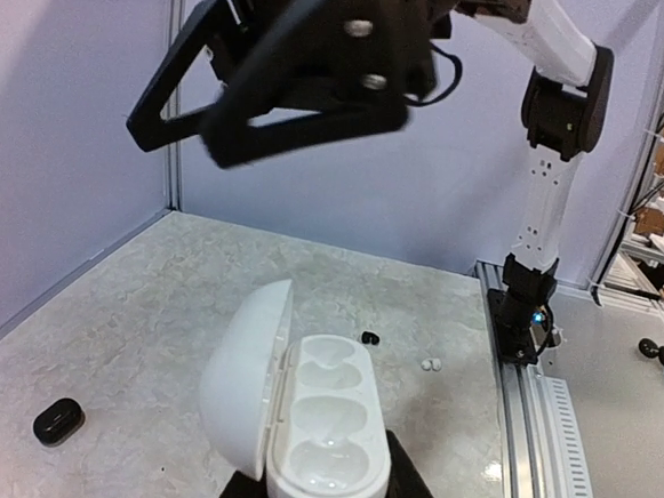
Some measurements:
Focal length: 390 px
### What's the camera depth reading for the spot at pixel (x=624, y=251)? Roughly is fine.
103 cm

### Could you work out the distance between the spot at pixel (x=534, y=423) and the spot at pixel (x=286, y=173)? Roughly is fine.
67 cm

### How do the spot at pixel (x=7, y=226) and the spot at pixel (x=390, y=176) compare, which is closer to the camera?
the spot at pixel (x=7, y=226)

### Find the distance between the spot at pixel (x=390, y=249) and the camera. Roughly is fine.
85 cm

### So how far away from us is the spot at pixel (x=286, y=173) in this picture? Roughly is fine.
82 cm

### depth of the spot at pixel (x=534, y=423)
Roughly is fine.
44 cm

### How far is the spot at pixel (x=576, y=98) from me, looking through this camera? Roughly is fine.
36 cm

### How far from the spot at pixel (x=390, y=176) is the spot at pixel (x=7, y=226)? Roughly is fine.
70 cm

